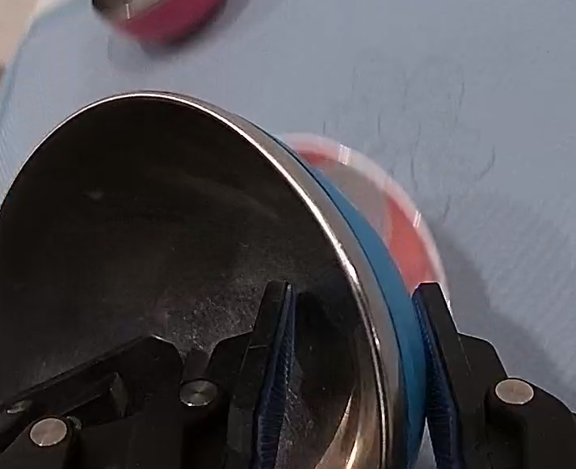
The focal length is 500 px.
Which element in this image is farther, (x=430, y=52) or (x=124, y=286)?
(x=430, y=52)

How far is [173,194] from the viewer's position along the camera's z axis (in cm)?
14.1

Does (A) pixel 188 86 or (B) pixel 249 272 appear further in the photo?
(A) pixel 188 86

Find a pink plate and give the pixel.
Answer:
(395, 222)

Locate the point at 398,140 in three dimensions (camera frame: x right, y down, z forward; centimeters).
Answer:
(5.9, -5.0, 25.8)

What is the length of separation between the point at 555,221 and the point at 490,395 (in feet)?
0.544

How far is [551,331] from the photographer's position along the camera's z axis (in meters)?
0.198

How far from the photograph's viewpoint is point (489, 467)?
6.5cm

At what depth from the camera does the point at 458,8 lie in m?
0.263

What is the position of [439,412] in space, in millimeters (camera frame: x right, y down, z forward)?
(26, 33, 83)

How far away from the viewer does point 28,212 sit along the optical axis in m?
0.134

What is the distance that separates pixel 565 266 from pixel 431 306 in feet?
0.451

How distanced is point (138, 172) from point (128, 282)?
3.9 centimetres

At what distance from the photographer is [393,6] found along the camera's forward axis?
11.19 inches

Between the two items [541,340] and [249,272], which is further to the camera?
[541,340]

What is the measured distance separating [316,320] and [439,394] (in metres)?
0.057

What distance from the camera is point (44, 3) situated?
0.544 meters

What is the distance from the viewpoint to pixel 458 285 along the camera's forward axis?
0.735ft
